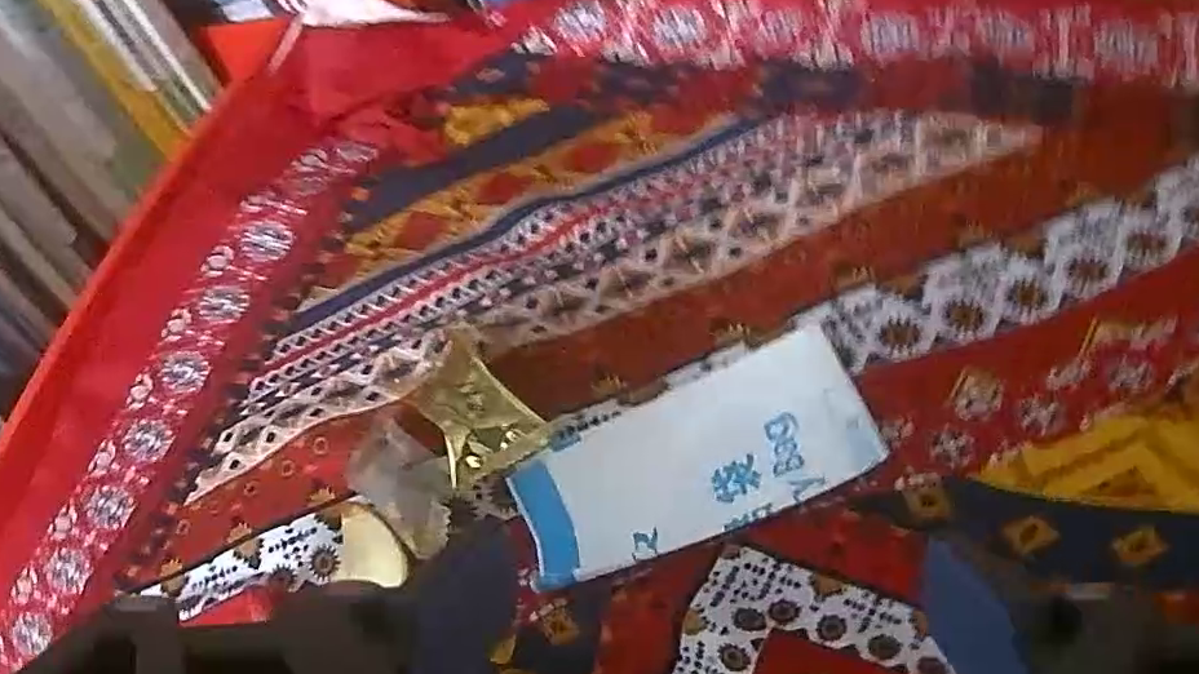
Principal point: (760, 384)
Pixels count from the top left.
Using the camera axes x right, y down, z forward, what are the x, y, z coordinates of the white packet in centimetres?
Answer: (-1.0, 4.7, 31.3)
where is the gold wrapper relative to the camera? answer as x, y, z in centimetres, using x right, y down, z forward.
Answer: (-9.0, 3.5, 32.9)
